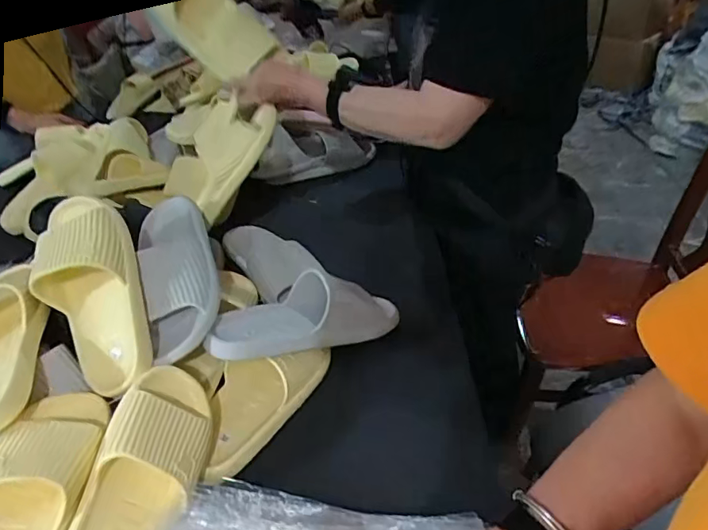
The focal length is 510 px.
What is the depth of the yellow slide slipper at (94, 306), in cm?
58.7
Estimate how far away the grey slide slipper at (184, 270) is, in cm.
67.8
